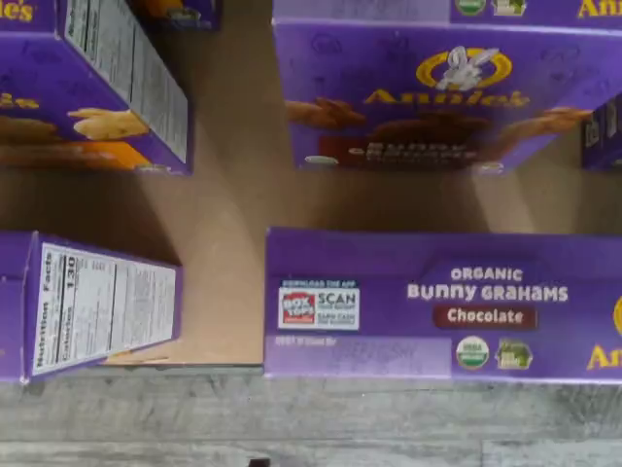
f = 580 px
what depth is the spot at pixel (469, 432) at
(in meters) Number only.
0.438
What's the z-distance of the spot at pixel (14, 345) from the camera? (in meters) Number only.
0.178
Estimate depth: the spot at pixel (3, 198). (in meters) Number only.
0.382
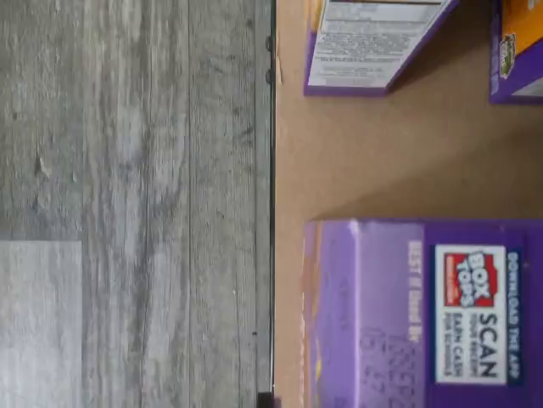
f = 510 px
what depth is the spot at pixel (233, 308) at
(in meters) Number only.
0.364
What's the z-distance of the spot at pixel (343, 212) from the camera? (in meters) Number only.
0.295
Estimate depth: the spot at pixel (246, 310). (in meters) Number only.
0.364
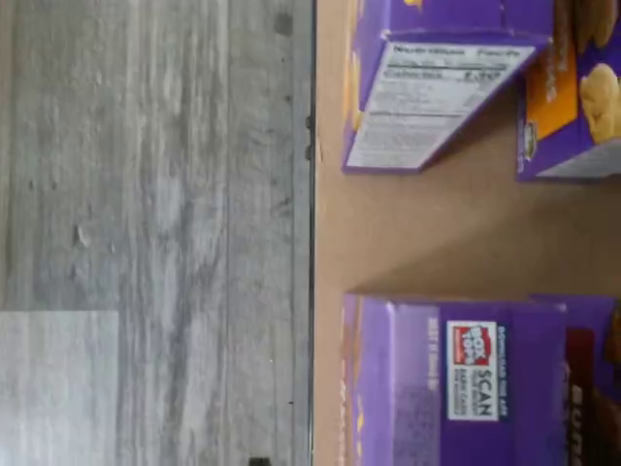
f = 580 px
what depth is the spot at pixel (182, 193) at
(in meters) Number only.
0.422
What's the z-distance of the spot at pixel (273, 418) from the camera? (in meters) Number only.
0.413
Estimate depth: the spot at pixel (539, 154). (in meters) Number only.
0.321
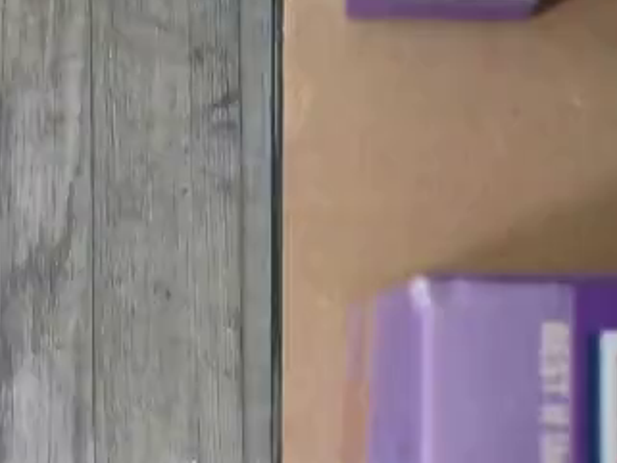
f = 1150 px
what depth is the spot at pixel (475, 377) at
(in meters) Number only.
0.094
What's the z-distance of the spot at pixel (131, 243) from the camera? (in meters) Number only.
0.366
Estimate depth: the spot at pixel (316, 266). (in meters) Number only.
0.296
